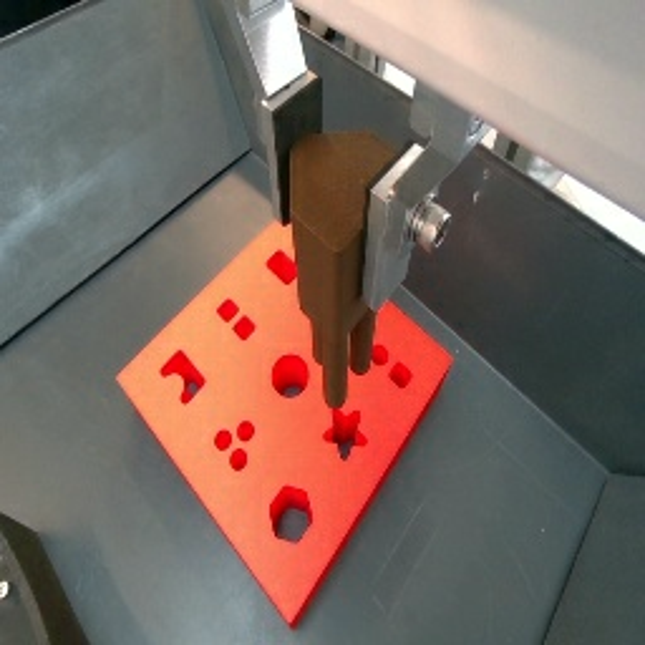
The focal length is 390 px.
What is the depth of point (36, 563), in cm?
31.9
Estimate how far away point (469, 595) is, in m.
0.336
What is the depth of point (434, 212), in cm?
10.9
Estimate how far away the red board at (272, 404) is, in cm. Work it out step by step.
Physical size ≈ 22.9 cm
Endpoints: (176, 319), (375, 494)
Apparent size = √((375 - 176)² + (494 - 319)²) = 265 px
Depth = focal length × physical size / apparent size = 390 × 22.9 / 265 = 33.7 cm
